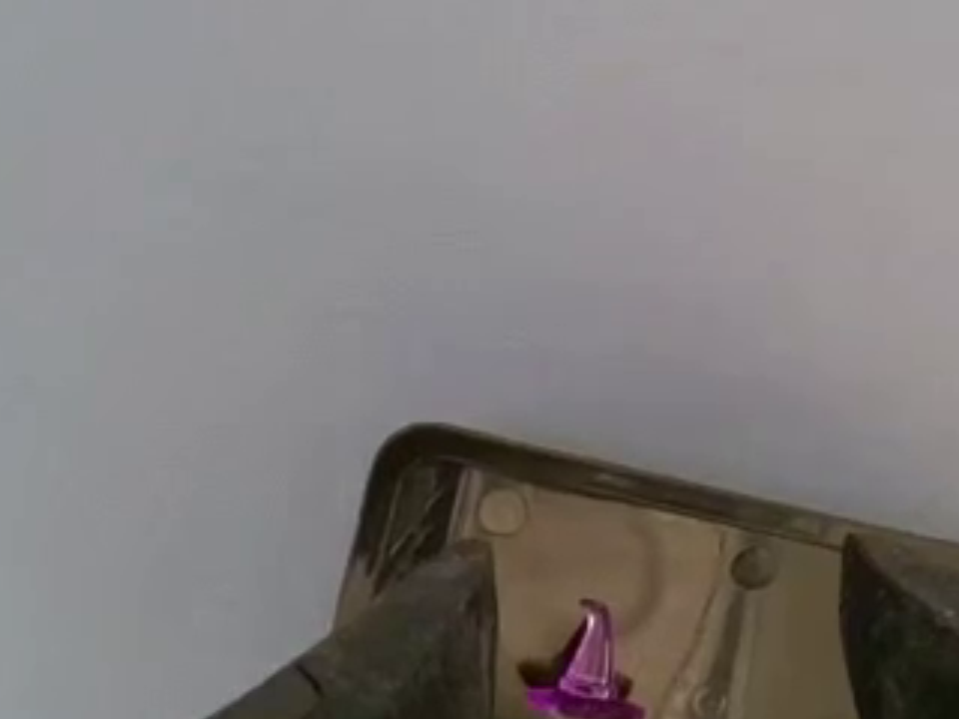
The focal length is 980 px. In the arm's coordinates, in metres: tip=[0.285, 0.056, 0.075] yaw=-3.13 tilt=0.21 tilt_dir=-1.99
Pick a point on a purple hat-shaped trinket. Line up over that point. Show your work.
Purple hat-shaped trinket: at (582, 666)
Spot straight below the gripper: (591, 466)
Error right in the picture ~ -0.002 m
Error up in the picture ~ -0.038 m
Picture right, in the arm's axes = (cos(yaw), sin(yaw)) = (cos(-3.13), sin(-3.13)) = (-1.000, -0.012)
Picture up, in the arm's axes = (-sin(yaw), cos(yaw)) = (0.012, -1.000)
Move = error right * picture right + error up * picture up = -0.002 * (-1.000, -0.012) + (-0.038) * (0.012, -1.000) = (0.002, 0.038) m
Target = tip + move = (0.285, 0.056) + (0.002, 0.038) = (0.287, 0.094) m
Distance to move = sqrt(0.002**2 + 0.038**2) = 0.038 m
Already lined up (within 0.02 m)? 0.038 >= 0.02, so no
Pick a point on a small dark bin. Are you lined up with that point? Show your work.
Small dark bin: at (816, 603)
Spot straight below the gripper: (591, 466)
Error right in the picture ~ 0.046 m
Error up in the picture ~ -0.029 m
Picture right, in the arm's axes = (cos(yaw), sin(yaw)) = (cos(-3.13), sin(-3.13)) = (-1.000, -0.012)
Picture up, in the arm's axes = (-sin(yaw), cos(yaw)) = (0.012, -1.000)
Move = error right * picture right + error up * picture up = 0.046 * (-1.000, -0.012) + (-0.029) * (0.012, -1.000) = (-0.046, 0.028) m
Target = tip + move = (0.285, 0.056) + (-0.046, 0.028) = (0.239, 0.084) m
Distance to move = sqrt((-0.046)**2 + 0.028**2) = 0.054 m
Lined up (within 0.02 m)? 0.054 >= 0.02, so no
